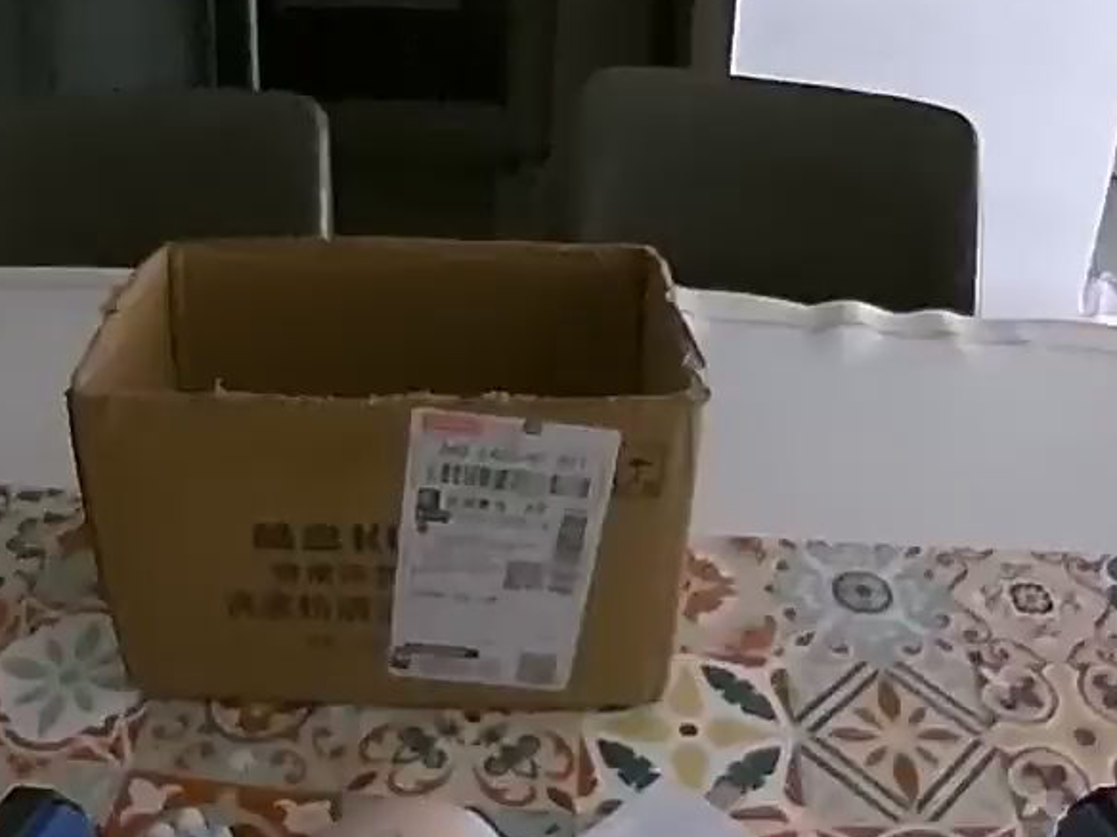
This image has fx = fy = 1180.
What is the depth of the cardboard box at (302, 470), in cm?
44.4
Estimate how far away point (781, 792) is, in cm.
46.8
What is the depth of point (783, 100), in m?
0.999
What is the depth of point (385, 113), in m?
2.756
